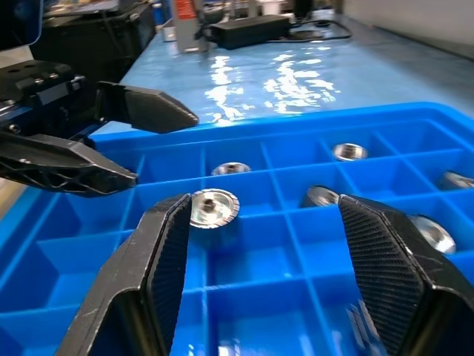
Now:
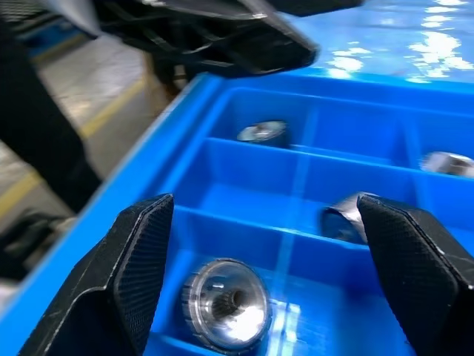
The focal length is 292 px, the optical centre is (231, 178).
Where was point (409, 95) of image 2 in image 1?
[197, 134]
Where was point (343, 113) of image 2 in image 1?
[163, 154]
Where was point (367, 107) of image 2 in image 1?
[176, 147]
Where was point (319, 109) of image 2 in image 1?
[147, 155]
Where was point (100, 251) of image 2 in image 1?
on the gripper
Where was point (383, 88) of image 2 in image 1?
[180, 133]
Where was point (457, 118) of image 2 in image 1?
[229, 141]
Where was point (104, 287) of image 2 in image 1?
on the gripper
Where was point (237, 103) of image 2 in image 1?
hidden
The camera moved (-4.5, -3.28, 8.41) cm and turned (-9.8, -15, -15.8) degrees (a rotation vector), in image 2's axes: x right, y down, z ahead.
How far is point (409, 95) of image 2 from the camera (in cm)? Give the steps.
Match in image 1: (197, 134)
Lens distortion: small
Corrected for the turn = (197, 134) rotated by (9.8, 15, 15.8) degrees = (295, 83)
Shift in x = 295 - 409 = -114 px
Pixels from centre = 295 - 231 = 64 px
Depth = (focal length × move right - pixels from centre × move ahead) / shift = (292 × (-4.5) - 64 × 8.41) / (-114) = (-1314 - 538.24) / (-114) = -1852.24 / (-114) = 16.2 cm
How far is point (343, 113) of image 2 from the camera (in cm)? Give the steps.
Match in image 1: (163, 154)
Lens distortion: small
Corrected for the turn = (163, 154) rotated by (9.8, 15, 15.8) degrees = (255, 97)
Shift in x = 255 - 343 = -88 px
Pixels from centre = 255 - 231 = 24 px
Depth = (focal length × move right - pixels from centre × move ahead) / shift = (292 × (-4.5) - 24 × 8.41) / (-88) = (-1314 - 201.84) / (-88) = -1515.84 / (-88) = 17.2 cm
